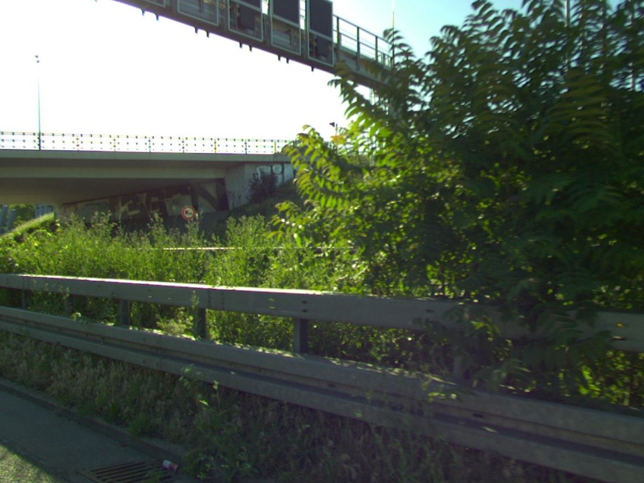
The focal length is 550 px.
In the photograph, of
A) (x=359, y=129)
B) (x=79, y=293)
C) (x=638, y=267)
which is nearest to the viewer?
(x=638, y=267)

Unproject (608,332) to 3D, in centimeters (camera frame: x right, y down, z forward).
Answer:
(126, 39, 243)

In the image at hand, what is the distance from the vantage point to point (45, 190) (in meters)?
45.8

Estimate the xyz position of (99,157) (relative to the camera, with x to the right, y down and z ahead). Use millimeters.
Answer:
(-14534, -5359, 35481)

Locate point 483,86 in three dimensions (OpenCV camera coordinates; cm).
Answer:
(88, -82, 300)

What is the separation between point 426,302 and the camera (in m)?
3.24

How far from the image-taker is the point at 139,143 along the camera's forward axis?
36.5 metres

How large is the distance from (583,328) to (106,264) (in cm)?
592

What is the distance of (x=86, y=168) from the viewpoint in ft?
123

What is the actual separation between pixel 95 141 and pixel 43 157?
130 inches

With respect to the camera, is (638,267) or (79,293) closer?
(638,267)

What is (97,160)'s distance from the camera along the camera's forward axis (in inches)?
1430

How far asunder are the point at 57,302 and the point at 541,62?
6417 millimetres

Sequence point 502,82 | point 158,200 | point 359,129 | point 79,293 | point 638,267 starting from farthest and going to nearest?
point 158,200
point 79,293
point 359,129
point 502,82
point 638,267

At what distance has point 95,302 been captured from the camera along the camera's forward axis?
6.93 metres

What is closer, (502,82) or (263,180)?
(502,82)

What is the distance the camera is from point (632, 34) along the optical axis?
231 cm

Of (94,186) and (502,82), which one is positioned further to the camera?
(94,186)

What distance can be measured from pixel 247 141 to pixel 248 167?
1.89 m

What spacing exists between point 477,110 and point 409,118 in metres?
0.39

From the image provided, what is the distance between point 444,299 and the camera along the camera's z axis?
314 centimetres

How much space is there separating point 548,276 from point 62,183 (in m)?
44.4

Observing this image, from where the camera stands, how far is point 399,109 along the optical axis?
3156 millimetres
